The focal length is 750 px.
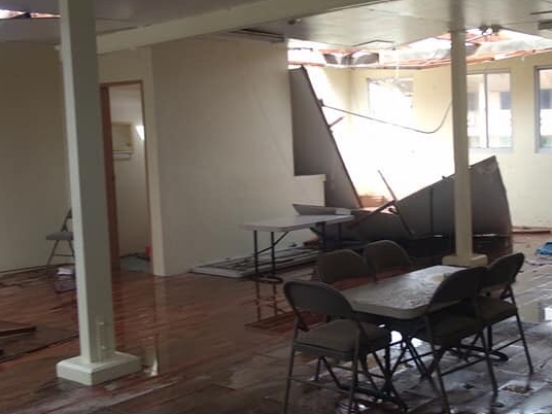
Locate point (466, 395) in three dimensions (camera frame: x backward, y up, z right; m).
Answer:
(-4.36, -1.12, 1.13)

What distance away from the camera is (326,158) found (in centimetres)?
1049

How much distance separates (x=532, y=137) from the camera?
37.8ft

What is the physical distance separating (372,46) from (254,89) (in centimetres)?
167

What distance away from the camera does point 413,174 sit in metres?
12.9

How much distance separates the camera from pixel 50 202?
9903 millimetres

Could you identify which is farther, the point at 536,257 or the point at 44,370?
the point at 536,257

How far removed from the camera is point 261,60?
32.6 ft

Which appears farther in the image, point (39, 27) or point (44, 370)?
point (39, 27)

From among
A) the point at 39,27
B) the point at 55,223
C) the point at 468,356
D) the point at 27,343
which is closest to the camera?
the point at 468,356

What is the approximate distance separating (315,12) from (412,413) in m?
3.33

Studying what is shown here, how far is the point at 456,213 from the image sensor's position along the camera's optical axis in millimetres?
8238

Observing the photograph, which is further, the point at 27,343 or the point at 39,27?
the point at 39,27

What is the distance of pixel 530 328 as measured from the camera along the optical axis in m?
5.78

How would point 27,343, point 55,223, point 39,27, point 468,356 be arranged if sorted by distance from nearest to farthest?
point 468,356
point 27,343
point 39,27
point 55,223

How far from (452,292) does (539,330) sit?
1988 mm

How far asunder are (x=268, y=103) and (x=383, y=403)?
20.6 ft

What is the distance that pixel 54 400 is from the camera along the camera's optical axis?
481 centimetres

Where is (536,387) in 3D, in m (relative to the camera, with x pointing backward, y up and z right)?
(-4.42, -1.10, 1.57)

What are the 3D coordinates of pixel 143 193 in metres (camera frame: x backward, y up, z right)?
(-10.65, 0.20, -1.84)

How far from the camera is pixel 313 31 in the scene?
8402 mm

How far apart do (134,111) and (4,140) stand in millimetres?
1891

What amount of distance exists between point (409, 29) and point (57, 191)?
16.4 ft
